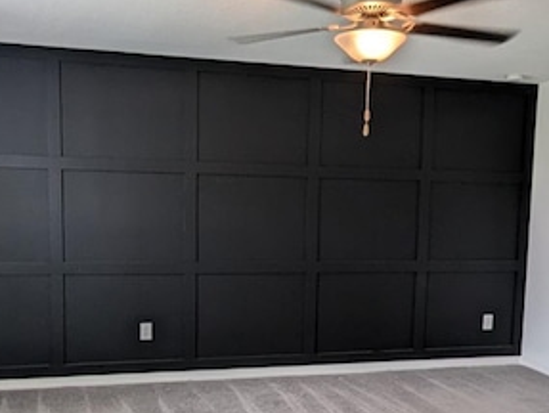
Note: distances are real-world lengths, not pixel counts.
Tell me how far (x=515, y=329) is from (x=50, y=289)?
3.92 meters

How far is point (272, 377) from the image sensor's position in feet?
14.6

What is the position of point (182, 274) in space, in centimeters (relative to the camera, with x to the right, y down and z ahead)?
(-71, 53, 436)

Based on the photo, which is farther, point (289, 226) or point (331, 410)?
point (289, 226)

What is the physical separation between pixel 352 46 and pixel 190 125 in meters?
2.19

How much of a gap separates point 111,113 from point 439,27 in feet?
8.34

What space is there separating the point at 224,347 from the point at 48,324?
4.33 feet

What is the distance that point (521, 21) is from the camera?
3.18 metres

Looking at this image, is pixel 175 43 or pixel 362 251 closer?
pixel 175 43

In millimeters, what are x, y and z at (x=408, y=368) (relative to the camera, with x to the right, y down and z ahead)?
(1128, 1369, 4734)

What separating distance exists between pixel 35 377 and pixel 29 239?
1.01m

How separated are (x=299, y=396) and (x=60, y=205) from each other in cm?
221

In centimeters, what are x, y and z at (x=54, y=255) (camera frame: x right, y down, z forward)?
(-160, 36, 413)

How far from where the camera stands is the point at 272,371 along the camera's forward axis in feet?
14.8

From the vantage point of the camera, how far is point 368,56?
7.89ft

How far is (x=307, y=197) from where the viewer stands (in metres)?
4.58

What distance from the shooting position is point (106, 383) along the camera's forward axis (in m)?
4.20

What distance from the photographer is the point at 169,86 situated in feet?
14.1

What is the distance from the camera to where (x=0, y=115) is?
4023 millimetres

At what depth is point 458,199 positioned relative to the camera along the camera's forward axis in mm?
4877
